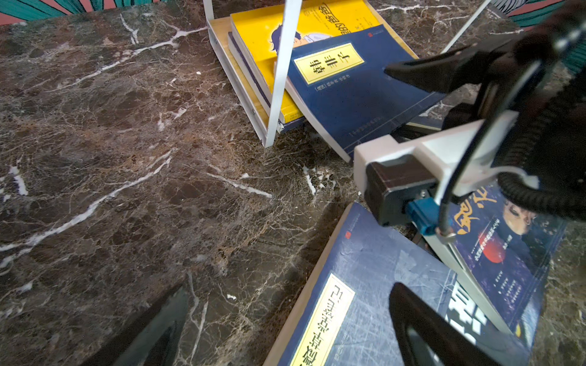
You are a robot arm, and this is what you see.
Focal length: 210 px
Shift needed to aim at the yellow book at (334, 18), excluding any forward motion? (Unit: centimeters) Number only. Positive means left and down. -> [-7.2, -14.4]
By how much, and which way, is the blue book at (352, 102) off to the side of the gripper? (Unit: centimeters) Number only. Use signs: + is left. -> -7.6
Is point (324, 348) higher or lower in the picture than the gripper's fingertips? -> lower
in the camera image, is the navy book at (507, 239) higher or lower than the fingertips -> higher
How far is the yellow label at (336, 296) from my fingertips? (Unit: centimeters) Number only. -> 13.0
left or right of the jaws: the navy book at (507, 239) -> right
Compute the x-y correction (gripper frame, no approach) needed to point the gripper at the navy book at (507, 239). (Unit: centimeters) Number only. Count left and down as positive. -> [-25.9, 8.0]
